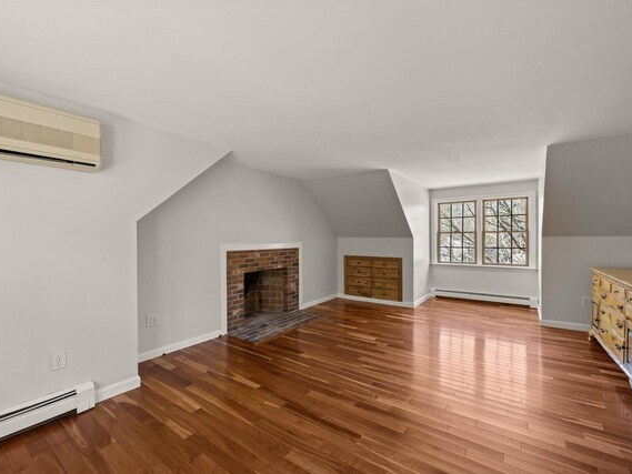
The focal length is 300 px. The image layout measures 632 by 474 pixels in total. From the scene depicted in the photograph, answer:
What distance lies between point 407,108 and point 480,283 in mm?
4669

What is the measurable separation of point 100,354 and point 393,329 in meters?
3.40

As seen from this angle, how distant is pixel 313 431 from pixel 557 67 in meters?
2.67

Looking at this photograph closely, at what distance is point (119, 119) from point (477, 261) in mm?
6079

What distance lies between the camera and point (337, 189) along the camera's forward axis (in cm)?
509

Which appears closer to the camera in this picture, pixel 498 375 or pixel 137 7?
pixel 137 7

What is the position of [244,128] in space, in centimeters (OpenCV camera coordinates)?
(-65, -98, 269)

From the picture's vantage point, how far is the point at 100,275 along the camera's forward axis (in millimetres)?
2347

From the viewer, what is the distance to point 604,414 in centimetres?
225

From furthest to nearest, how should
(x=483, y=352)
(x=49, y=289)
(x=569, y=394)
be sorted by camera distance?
(x=483, y=352)
(x=569, y=394)
(x=49, y=289)

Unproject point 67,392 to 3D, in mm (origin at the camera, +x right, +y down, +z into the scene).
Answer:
(-1854, 1158, 2160)

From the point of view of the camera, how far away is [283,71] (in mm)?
1772

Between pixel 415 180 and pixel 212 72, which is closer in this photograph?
pixel 212 72

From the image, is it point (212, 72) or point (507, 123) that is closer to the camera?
point (212, 72)

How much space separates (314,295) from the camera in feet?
18.4

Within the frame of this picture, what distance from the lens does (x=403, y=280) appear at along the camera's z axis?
18.1 feet

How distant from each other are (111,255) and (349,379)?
7.59 feet

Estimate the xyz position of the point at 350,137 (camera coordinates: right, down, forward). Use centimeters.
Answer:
(33, -98, 298)

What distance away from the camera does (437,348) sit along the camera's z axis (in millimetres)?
3528

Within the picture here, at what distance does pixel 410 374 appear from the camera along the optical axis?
9.37 feet

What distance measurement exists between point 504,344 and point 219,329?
347 centimetres

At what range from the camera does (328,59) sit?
1656mm

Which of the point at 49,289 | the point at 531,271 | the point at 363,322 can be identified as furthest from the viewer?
the point at 531,271
